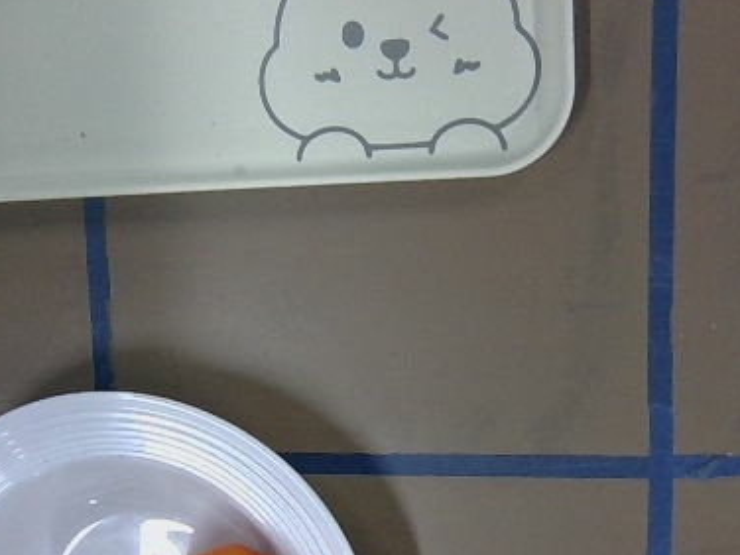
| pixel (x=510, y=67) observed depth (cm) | 37.7 |
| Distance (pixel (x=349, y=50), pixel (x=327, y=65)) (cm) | 1.1 |
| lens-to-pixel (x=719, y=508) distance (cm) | 37.8 |
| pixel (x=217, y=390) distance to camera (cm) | 40.9 |
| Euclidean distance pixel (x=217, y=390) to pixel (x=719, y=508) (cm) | 22.3 |
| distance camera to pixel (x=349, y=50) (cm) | 38.7 |
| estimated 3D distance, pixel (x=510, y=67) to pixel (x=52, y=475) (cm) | 26.3 |
